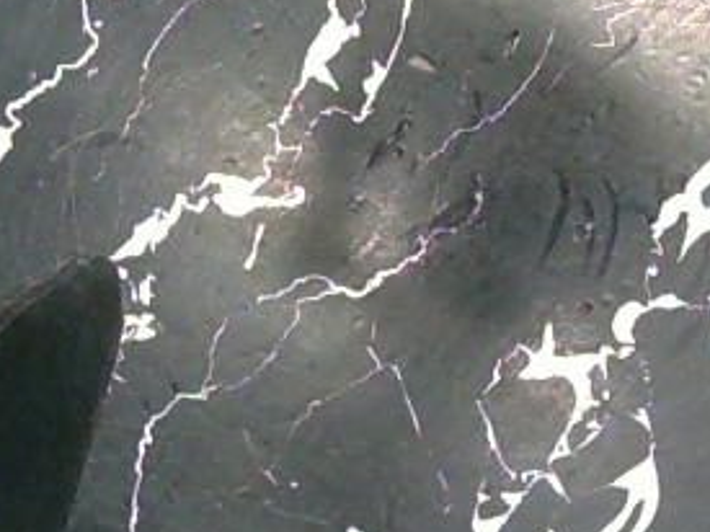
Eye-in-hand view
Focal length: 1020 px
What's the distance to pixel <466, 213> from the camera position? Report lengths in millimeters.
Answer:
about 227 millimeters
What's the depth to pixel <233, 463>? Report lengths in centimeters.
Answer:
about 25.2 centimeters
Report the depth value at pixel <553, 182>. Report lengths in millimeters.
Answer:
about 222 millimeters
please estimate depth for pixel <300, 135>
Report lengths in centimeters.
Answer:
about 22.8 centimeters
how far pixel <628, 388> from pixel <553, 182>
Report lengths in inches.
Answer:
about 2.0 inches
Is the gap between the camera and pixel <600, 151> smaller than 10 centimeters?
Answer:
no
